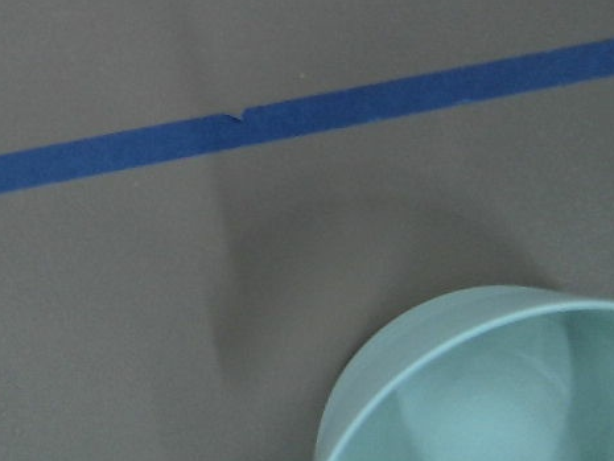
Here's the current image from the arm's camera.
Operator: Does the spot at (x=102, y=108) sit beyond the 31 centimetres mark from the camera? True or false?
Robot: false
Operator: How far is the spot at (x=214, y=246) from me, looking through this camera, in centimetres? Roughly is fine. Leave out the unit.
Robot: 17
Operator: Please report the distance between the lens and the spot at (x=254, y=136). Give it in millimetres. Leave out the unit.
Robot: 169
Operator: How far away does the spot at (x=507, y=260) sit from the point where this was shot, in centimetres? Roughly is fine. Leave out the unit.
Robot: 19
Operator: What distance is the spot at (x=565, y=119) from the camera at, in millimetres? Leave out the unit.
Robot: 180
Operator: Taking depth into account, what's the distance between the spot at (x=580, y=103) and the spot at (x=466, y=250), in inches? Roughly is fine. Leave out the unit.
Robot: 2
